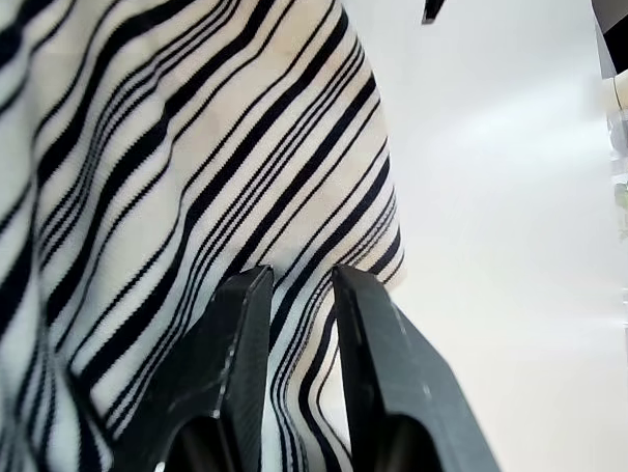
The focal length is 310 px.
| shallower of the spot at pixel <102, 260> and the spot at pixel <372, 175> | the spot at pixel <102, 260> |
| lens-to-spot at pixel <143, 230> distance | 7 centimetres |
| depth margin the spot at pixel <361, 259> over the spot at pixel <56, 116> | 5 centimetres |
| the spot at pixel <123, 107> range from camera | 8 centimetres |
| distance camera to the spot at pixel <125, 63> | 8 centimetres |
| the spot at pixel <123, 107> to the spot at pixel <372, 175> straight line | 8 centimetres |
